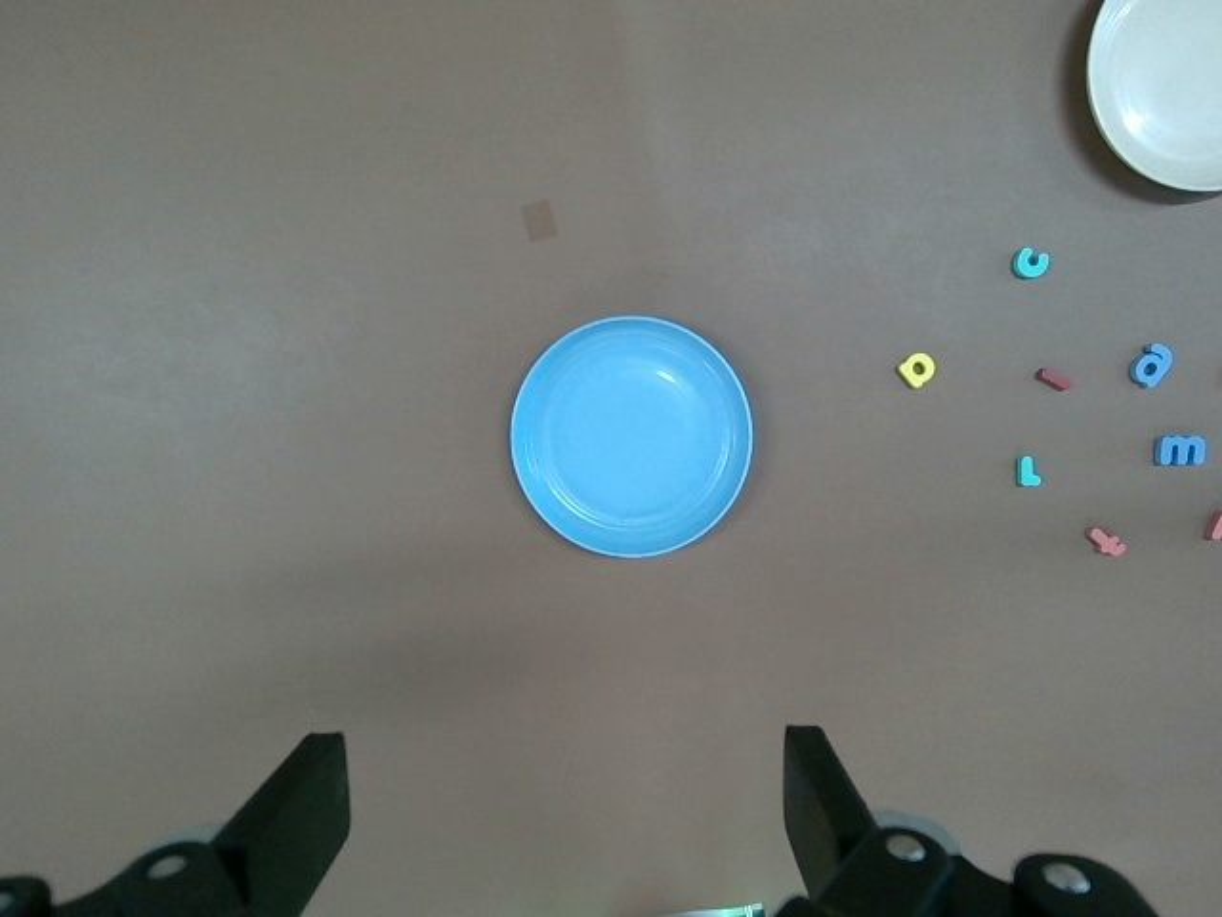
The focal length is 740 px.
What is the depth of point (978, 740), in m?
0.661
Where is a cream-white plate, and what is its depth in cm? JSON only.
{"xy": [1165, 85], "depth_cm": 58.0}
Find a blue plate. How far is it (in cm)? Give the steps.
Location: (631, 436)
Edge pixels: (508, 436), (753, 436)
Size in the image = 753 − 508 = 245 px
Physical size ≈ 20.0 cm
Depth = focal length × physical size ÷ size in the image = 740 × 20.0 ÷ 245 = 60.4 cm
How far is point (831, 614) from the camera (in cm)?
64.7
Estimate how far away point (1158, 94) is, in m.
0.582
